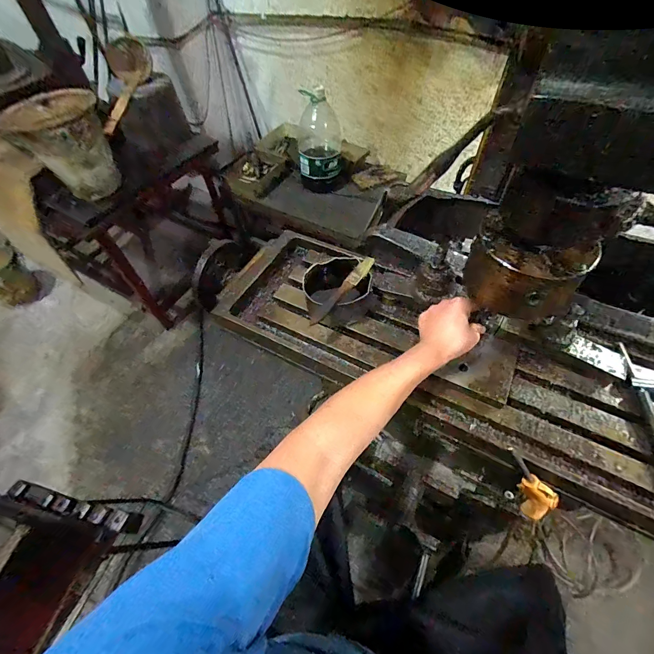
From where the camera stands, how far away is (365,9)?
1255mm

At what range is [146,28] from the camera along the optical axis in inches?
61.18

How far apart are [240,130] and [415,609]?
2147 millimetres

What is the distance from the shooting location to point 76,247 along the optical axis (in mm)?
1587

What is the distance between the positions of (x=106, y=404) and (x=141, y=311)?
1.488ft

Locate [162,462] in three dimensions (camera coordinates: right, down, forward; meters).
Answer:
(-0.678, 0.558, 1.401)

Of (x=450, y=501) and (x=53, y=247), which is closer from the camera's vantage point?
(x=450, y=501)

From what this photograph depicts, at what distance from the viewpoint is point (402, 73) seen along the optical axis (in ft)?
4.546

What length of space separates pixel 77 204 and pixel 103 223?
0.314ft

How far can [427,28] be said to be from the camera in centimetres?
124.0

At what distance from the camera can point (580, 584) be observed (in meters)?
1.007

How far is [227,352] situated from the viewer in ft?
4.891

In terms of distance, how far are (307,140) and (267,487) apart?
1.393m

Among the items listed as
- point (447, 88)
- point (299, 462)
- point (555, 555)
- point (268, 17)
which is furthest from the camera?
point (268, 17)

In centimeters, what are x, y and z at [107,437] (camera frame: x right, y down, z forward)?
(-87.0, 43.9, 134.2)

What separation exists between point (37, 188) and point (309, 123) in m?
0.934

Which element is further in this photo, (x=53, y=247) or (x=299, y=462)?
(x=53, y=247)

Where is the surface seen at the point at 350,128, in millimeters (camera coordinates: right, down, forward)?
(112, -929, 1585)

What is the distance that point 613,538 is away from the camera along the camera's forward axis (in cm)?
104.9

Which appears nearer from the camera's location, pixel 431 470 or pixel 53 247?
pixel 431 470

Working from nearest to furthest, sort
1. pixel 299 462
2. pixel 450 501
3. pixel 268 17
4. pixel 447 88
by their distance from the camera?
pixel 299 462 < pixel 450 501 < pixel 447 88 < pixel 268 17

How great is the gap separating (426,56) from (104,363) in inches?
77.46

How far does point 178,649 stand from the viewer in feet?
0.549
